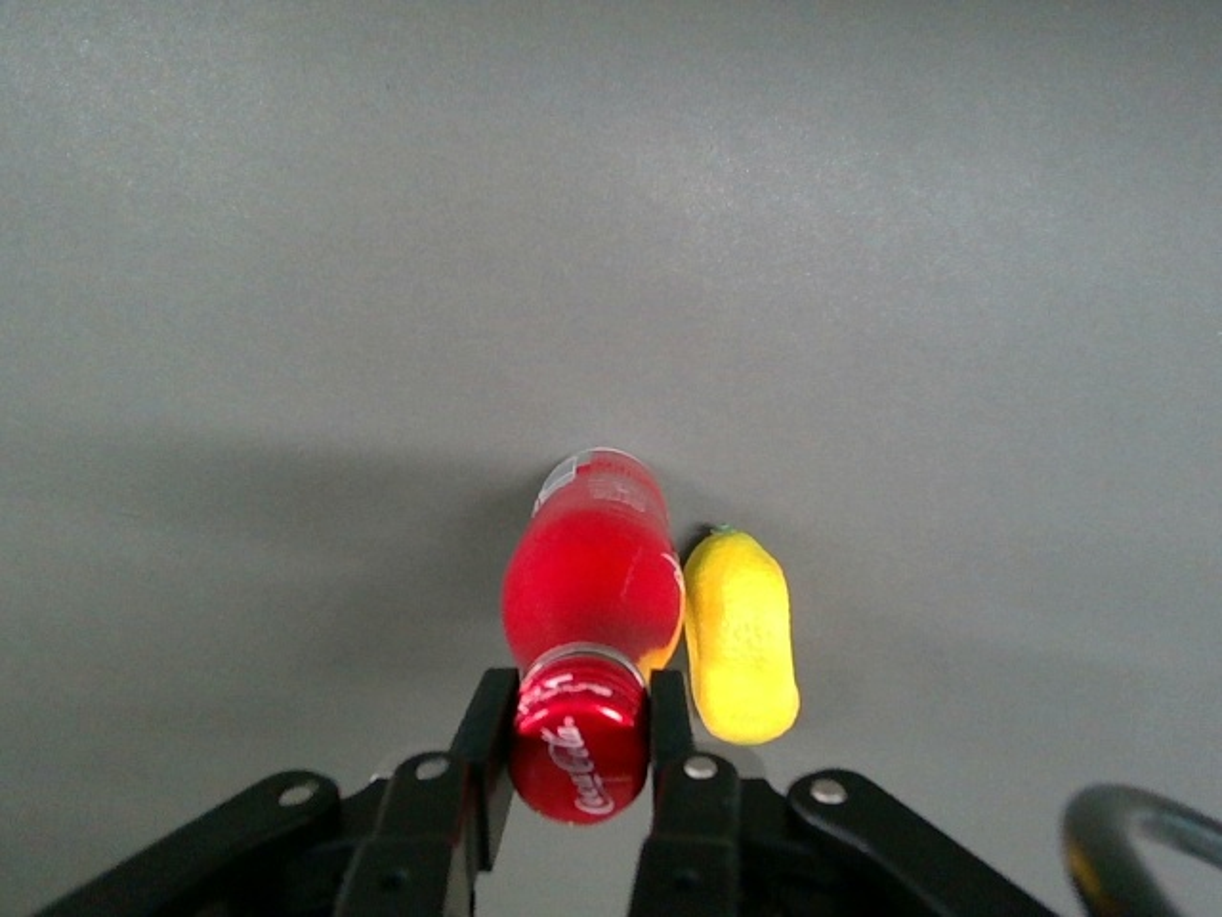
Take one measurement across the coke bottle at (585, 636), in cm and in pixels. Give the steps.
Physical span ≈ 4.1 cm
Endpoints: (506, 636), (678, 636)
Span in pixels = 678 - 506 = 172 px
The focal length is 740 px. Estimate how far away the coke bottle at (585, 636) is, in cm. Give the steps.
Depth = focal length × physical span / span in pixels = 740 × 4.1 / 172 = 17.6 cm
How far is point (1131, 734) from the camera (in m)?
0.333
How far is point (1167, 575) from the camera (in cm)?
31.9
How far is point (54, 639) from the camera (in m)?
0.309
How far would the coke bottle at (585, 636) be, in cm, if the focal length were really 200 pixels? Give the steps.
Depth = focal length × physical span / span in pixels = 200 × 4.1 / 172 = 4.8 cm
